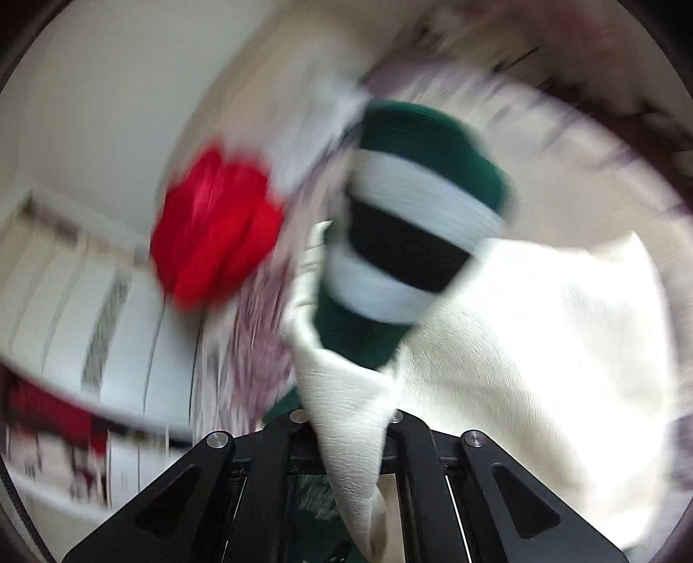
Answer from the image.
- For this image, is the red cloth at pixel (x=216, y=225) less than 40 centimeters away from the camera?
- No.
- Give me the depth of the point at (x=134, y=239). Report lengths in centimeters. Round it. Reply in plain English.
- The point at (x=134, y=239) sits 147 centimeters from the camera.
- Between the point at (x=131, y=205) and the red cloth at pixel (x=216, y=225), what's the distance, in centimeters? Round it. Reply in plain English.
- A string stretched from the point at (x=131, y=205) to the red cloth at pixel (x=216, y=225) would measure 118 centimeters.
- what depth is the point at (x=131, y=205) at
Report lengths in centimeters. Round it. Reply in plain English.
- Seen from the camera, the point at (x=131, y=205) lies at a depth of 125 centimeters.
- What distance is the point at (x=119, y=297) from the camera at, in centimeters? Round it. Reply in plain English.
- From the lens, the point at (x=119, y=297) is about 126 centimeters away.
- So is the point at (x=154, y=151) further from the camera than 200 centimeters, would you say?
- No.
